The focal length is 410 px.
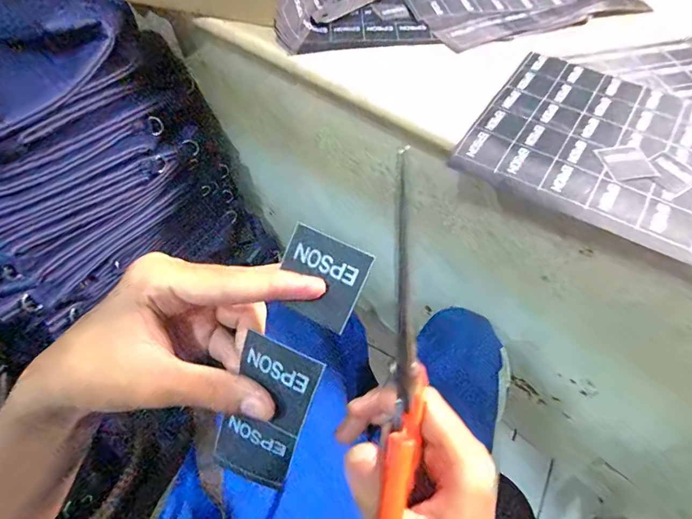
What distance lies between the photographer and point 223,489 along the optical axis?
0.39 metres

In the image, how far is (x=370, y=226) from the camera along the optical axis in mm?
820

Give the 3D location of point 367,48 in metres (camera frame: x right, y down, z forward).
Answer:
(0.025, -0.246, 0.472)

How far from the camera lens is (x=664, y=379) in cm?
52.6

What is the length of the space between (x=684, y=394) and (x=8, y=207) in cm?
85.3

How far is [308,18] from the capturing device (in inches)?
19.26

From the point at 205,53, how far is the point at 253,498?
0.63 m

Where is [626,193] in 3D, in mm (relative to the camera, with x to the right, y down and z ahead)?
(239, -56, 346)

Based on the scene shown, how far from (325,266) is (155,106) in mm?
543

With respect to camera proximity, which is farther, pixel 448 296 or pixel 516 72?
pixel 448 296

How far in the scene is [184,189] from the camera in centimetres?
66.3

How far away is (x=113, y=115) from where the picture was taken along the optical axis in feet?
1.85

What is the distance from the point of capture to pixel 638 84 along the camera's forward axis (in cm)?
43.0

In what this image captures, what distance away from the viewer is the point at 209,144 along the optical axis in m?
0.66

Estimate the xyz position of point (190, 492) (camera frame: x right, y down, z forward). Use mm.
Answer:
(-153, 230, 400)

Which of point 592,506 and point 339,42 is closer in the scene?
point 339,42

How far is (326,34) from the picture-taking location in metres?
0.49

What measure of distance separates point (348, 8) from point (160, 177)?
359 mm

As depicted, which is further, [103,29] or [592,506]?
[592,506]

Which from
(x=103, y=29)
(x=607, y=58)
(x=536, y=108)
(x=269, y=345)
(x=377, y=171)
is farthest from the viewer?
(x=377, y=171)

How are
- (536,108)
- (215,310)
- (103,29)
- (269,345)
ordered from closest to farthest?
1. (269,345)
2. (215,310)
3. (536,108)
4. (103,29)

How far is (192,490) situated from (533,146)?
0.47 metres

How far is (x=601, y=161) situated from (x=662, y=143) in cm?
7.1
